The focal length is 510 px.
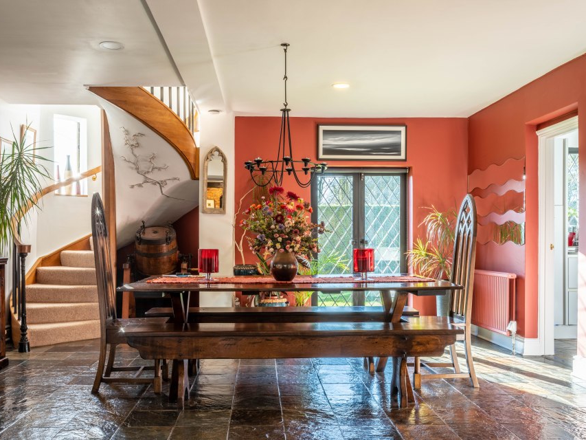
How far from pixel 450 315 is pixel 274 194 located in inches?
61.3

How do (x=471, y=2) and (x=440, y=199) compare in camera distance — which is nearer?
(x=471, y=2)

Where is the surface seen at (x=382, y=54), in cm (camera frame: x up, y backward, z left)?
(130, -400, -70)

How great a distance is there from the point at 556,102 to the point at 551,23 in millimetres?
1113

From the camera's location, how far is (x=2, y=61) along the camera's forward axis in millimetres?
4060

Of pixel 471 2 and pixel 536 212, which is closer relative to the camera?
pixel 471 2

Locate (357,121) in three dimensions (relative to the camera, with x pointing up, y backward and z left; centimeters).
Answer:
(118, -608, -77)

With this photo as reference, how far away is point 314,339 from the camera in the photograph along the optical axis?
115 inches

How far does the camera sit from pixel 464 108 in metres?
5.71

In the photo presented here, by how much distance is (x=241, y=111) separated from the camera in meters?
5.83

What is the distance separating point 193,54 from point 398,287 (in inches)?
91.8

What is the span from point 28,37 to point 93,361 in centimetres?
259

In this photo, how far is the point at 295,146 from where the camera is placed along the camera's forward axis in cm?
601

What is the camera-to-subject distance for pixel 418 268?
19.7 feet

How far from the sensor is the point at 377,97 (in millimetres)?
5226

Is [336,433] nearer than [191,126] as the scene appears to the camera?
Yes

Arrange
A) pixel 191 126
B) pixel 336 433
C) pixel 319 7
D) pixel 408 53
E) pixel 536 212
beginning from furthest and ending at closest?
1. pixel 191 126
2. pixel 536 212
3. pixel 408 53
4. pixel 319 7
5. pixel 336 433

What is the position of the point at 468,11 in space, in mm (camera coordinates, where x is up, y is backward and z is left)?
(1308, -3206, -1102)

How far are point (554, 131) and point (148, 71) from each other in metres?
3.64

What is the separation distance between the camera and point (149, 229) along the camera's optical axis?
644 cm

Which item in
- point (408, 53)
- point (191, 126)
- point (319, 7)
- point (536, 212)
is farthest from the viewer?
point (191, 126)

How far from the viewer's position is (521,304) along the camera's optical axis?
15.9 feet

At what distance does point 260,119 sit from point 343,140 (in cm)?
103
